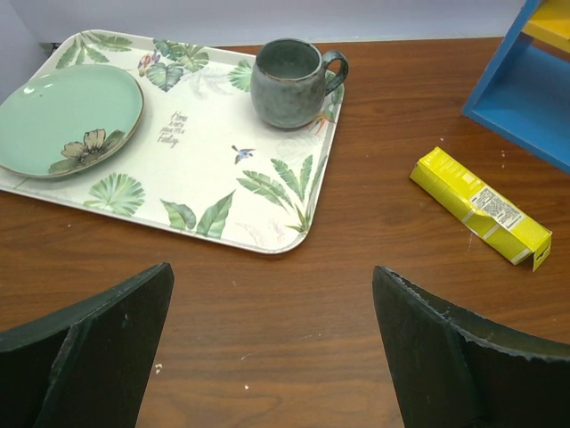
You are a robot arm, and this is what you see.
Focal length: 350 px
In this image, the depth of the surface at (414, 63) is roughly 55.0 cm.
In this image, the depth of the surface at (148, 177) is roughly 43.1 cm.
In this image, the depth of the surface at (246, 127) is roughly 47.2 cm.
